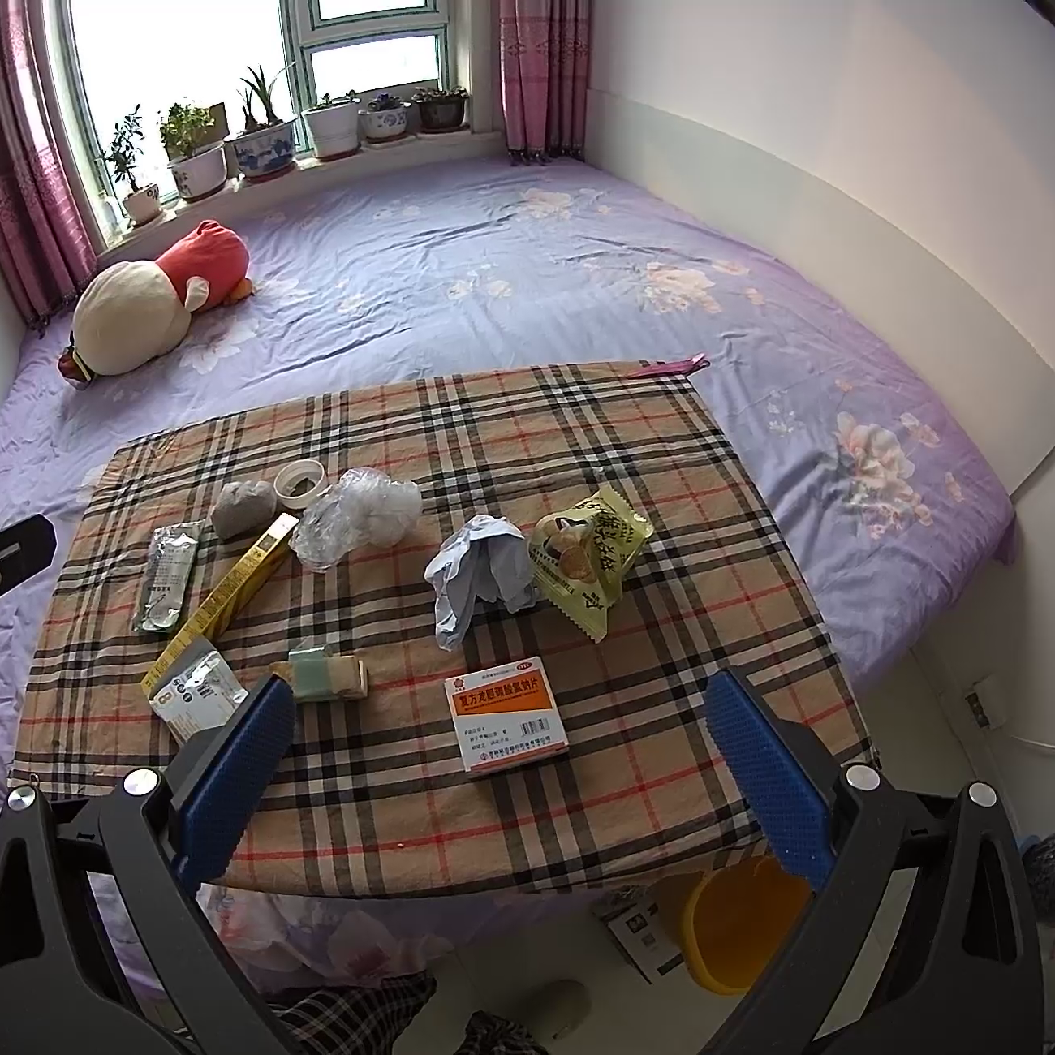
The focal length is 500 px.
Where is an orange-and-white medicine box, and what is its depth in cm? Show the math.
Pixel: (510, 712)
Endpoints: (454, 730), (556, 703)
Size in pixels = √((556 − 454)² + (730 − 703)²) = 106 px
Actual size ≈ 5.0 cm
Distance = focal length × actual size / size in pixels = 500 × 5.0 / 106 = 23.6 cm
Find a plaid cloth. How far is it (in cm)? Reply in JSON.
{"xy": [587, 423], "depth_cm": 37.8}
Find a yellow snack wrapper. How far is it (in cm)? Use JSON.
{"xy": [591, 561], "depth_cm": 25.4}
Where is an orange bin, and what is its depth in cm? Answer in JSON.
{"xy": [737, 922], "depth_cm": 56.2}
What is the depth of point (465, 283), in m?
0.988
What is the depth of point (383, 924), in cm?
36.6
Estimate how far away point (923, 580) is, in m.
0.542
